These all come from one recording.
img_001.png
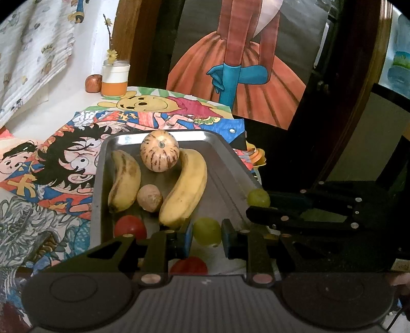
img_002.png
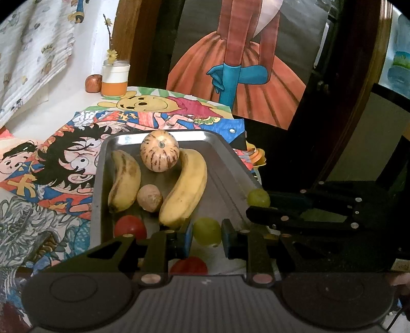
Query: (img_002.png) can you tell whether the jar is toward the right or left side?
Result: Left
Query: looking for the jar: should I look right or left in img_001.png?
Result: Left
